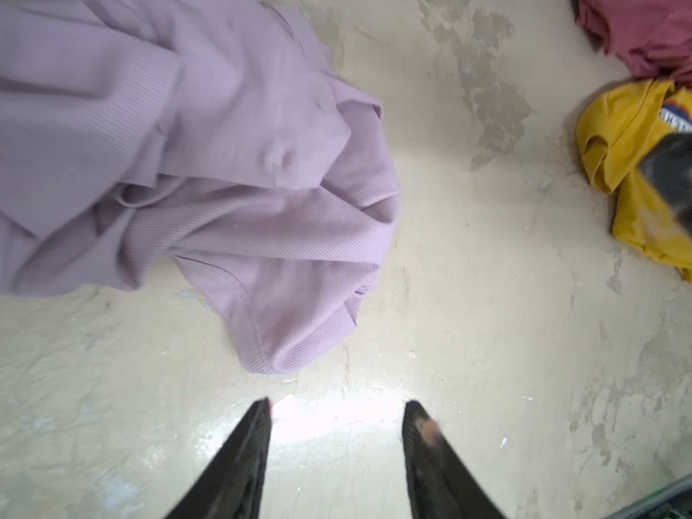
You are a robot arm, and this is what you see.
Could you estimate how far the spot at pixel (x=533, y=176) is from the camera? [centimeters] Round it. It's about 33 cm away.
Taking the hem at (x=252, y=323) as the reference, how far behind it is the spot at pixel (x=494, y=333) in depth? [centimeters] Round it. 10 cm.
How long would a straight line from the hem at (x=252, y=323) to the spot at pixel (x=563, y=124) be? [centimeters] Round it. Roughly 41 cm in a straight line.
From where this photo was taken, how far away is the spot at pixel (x=563, y=124)? [centimeters] Round it. Around 35 cm.
How far away from the viewer does the spot at pixel (x=550, y=45) sit? [centimeters] Round it. I'd estimate 35 cm.
Need to know the nearer one: the spot at pixel (x=206, y=138) or the spot at pixel (x=313, y=413). The spot at pixel (x=206, y=138), it seems.
